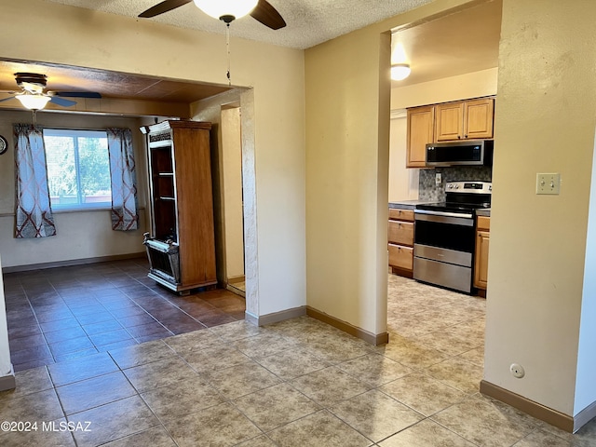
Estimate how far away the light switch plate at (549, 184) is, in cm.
211.9
